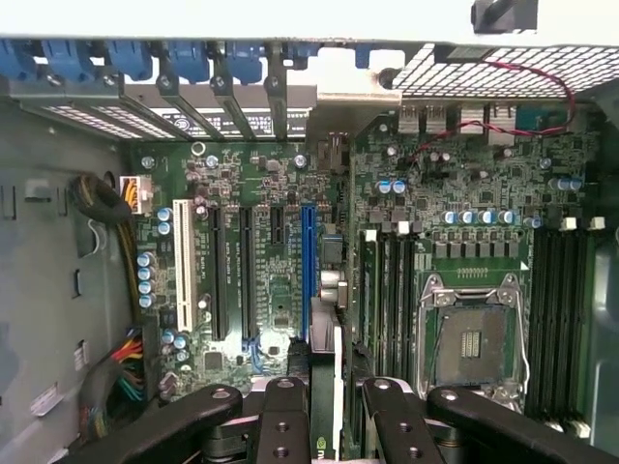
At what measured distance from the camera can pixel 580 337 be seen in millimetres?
273

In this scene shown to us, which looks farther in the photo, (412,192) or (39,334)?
(412,192)

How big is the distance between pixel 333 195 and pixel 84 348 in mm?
172

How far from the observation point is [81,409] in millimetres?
194

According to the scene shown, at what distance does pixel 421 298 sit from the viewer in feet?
0.874

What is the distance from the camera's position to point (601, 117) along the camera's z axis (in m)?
0.261

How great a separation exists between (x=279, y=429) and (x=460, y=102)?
20.9cm

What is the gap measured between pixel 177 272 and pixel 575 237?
272 millimetres

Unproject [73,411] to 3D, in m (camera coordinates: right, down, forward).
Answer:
(-0.119, 0.089, 0.191)

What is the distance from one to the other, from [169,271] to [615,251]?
11.96 inches

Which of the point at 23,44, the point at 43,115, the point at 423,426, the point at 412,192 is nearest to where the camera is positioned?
the point at 423,426

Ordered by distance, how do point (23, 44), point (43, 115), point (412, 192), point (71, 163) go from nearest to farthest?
point (23, 44)
point (43, 115)
point (71, 163)
point (412, 192)

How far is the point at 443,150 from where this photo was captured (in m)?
0.257

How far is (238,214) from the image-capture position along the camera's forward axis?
0.835 feet

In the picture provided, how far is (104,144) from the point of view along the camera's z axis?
0.226 meters

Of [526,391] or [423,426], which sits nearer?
[423,426]

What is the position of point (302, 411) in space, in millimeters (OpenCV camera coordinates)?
(-2, 43, 92)

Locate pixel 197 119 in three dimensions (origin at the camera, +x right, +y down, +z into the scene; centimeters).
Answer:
(-5.5, -5.9, 19.0)

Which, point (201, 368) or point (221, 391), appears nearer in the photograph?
point (221, 391)

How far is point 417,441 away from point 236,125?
172 millimetres

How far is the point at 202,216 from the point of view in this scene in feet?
0.818

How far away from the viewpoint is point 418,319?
26.7cm

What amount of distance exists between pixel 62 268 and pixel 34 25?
0.121m
